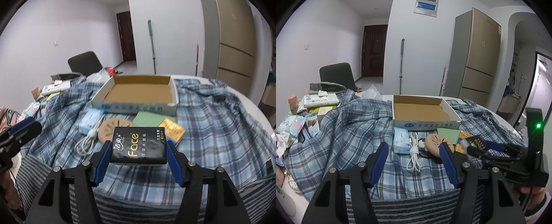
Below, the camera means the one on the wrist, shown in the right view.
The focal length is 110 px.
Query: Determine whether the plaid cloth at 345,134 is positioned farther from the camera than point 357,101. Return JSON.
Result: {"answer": false}
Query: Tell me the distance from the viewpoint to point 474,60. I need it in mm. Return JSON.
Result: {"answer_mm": 937}
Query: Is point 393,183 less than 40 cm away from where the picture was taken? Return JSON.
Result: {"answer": true}
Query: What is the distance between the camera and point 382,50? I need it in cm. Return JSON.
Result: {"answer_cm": 322.0}
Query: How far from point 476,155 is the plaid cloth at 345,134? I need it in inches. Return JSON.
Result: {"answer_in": 12.8}
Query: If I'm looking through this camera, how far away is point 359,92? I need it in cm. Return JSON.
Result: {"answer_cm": 45.8}
